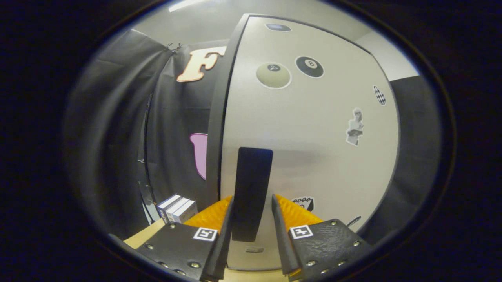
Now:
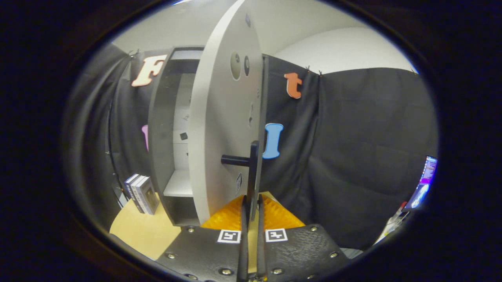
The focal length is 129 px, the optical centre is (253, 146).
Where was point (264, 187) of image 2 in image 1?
hidden
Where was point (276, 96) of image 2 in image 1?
hidden
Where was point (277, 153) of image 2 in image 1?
hidden
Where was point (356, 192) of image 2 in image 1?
out of view
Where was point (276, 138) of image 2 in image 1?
hidden
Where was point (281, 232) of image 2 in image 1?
on the gripper
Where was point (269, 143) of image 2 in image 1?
hidden
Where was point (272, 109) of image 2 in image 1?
hidden
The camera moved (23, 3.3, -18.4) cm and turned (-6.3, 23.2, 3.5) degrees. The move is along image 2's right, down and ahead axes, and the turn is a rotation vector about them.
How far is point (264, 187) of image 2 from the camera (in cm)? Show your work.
Same point in image 1: hidden, so can't triangulate
Depth by eye ≈ 115.8 cm
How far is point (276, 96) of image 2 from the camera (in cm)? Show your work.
Same point in image 1: hidden, so can't triangulate
Depth by eye ≈ 102.0 cm
